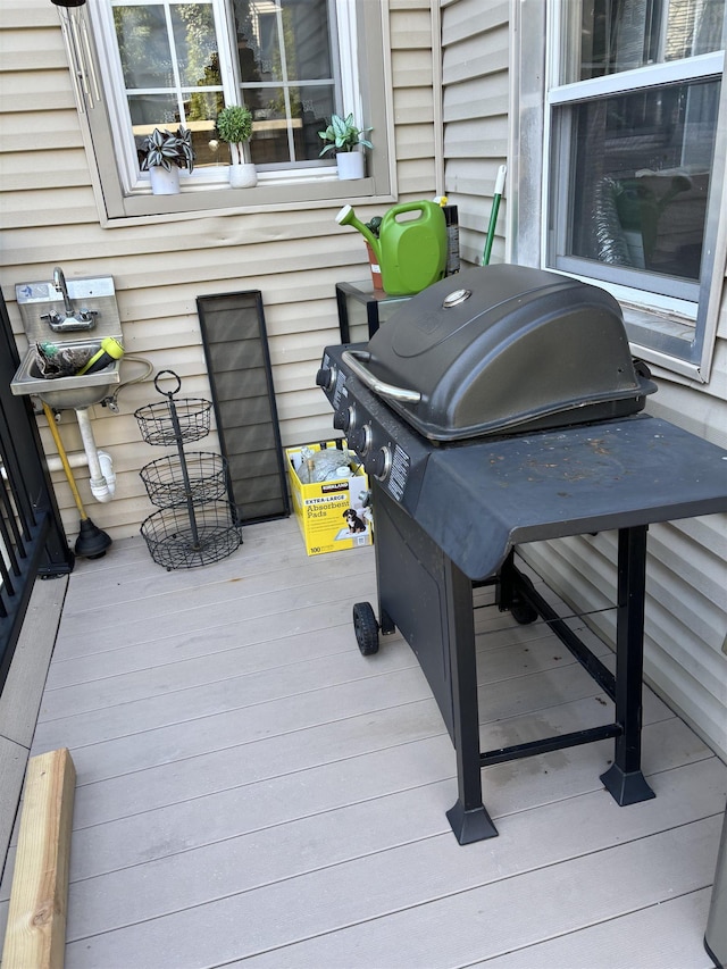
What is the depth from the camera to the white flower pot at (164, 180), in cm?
285.9
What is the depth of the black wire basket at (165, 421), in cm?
314.6
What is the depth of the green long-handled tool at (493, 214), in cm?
255.1
